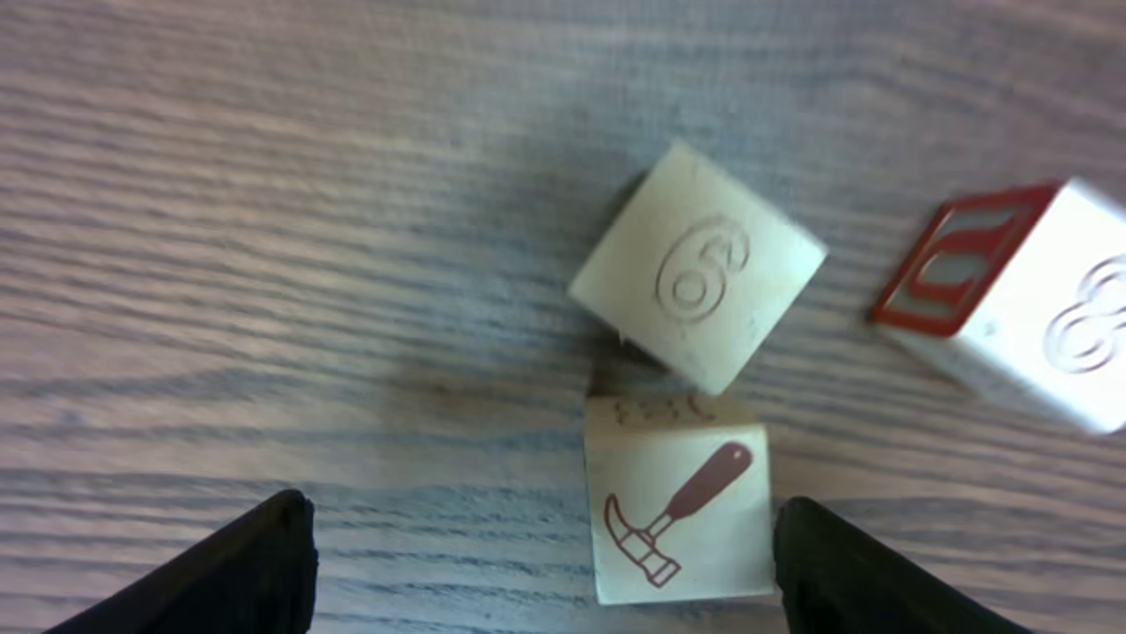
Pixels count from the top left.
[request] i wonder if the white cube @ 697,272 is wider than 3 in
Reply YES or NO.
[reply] NO
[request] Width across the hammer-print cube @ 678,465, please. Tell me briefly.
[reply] For the hammer-print cube @ 678,465, the width is 1.2 in.
